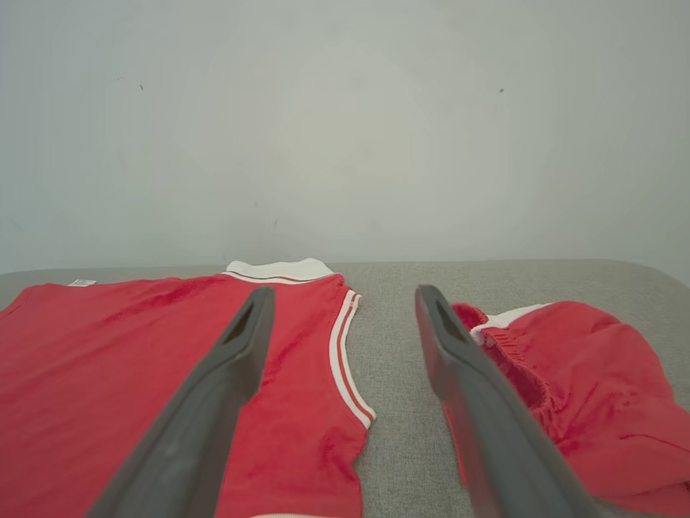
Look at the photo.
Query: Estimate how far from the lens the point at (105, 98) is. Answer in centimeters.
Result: Roughly 57.4 cm
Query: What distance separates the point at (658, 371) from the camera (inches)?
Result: Roughly 8.9 in
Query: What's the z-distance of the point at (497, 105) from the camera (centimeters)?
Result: Roughly 50.6 cm
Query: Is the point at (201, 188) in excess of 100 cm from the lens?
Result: No
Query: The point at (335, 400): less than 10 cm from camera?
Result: No
